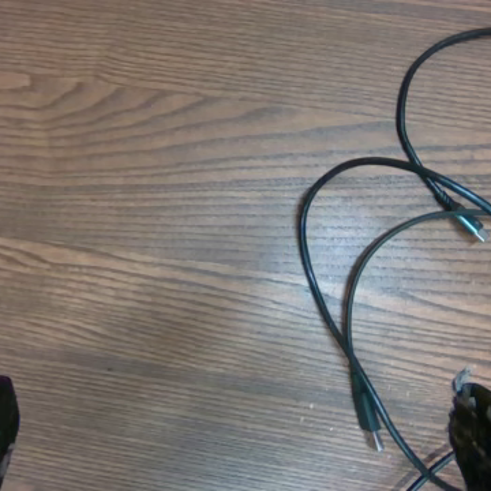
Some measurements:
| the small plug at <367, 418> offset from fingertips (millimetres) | 85 right, 158 down, 141 forward |
